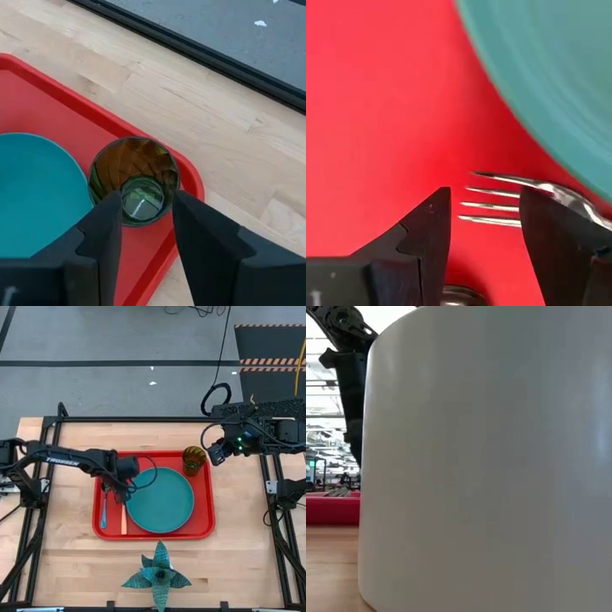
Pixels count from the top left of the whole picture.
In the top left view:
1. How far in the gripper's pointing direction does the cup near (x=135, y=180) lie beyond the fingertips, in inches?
About 9 in.
